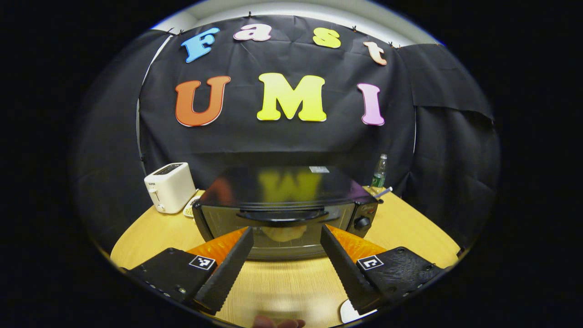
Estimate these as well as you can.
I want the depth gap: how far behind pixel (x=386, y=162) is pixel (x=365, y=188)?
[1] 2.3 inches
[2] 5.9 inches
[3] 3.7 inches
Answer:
[3] 3.7 inches
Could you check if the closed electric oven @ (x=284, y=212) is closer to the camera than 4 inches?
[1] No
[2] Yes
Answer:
[1] No
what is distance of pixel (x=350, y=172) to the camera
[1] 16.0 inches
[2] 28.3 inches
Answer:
[2] 28.3 inches
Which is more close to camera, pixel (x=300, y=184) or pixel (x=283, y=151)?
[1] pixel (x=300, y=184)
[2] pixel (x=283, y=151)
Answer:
[1] pixel (x=300, y=184)
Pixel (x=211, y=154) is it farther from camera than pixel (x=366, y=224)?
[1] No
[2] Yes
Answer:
[2] Yes
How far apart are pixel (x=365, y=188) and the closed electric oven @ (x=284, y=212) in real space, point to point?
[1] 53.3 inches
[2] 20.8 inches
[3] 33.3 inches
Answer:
[2] 20.8 inches
